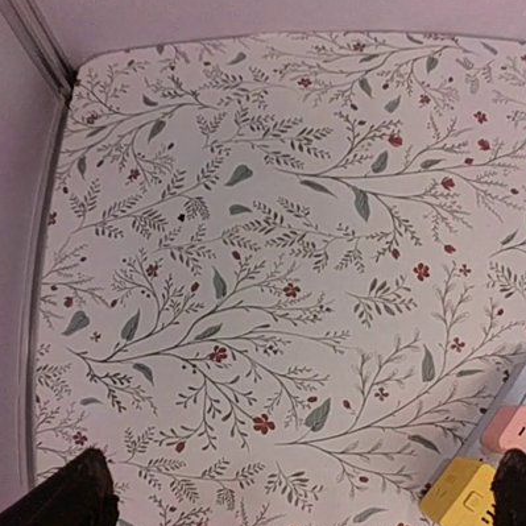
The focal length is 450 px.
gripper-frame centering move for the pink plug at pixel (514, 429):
16.9 centimetres to the right / 17.3 centimetres down
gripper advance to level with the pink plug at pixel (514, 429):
16.3 centimetres
